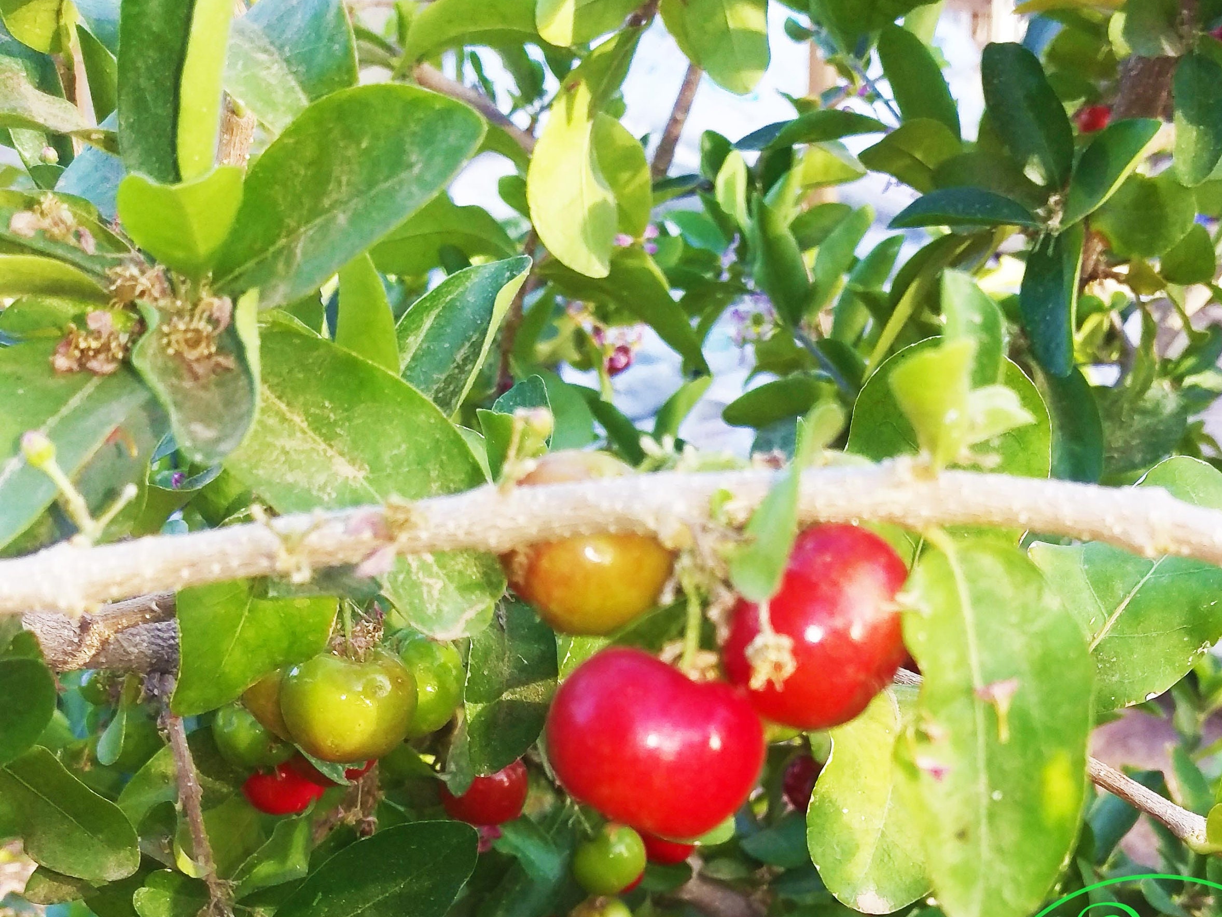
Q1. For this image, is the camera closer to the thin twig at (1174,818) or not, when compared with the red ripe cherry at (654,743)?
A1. No.

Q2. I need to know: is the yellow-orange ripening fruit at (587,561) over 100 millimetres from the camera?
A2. Yes.

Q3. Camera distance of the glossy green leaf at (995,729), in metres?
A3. 0.186 metres from the camera.

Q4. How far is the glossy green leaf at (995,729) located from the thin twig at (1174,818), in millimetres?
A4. Around 77 millimetres, point to point.

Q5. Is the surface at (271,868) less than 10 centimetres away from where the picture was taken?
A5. No.

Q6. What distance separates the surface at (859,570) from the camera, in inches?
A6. 7.5 inches from the camera.

